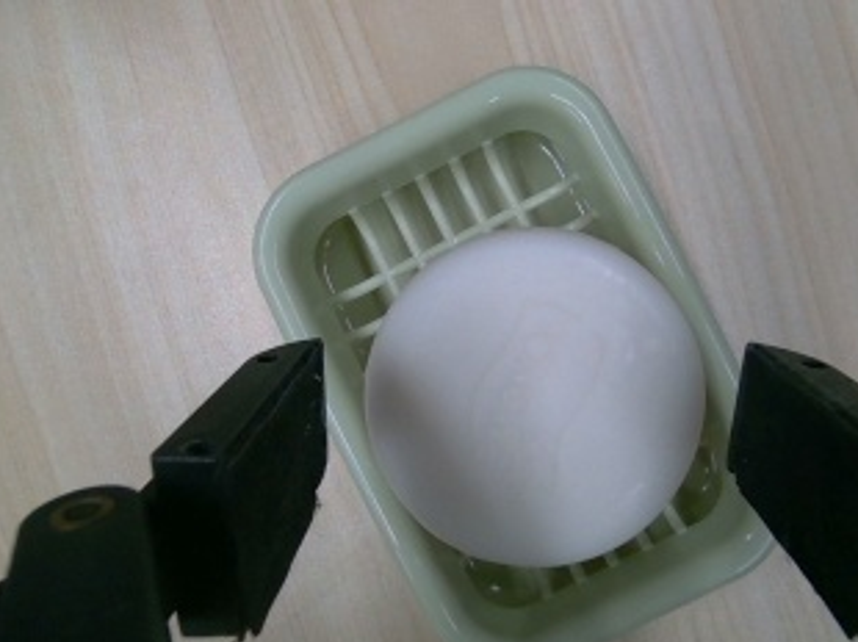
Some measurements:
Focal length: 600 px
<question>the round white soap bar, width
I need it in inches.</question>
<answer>Approximately 2.4 in</answer>
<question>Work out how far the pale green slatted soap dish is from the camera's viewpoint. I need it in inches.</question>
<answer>Approximately 5.7 in</answer>
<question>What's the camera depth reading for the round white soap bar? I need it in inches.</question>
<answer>Approximately 4.2 in</answer>
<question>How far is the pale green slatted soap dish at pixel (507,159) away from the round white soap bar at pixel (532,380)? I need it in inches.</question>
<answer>Approximately 2.5 in</answer>
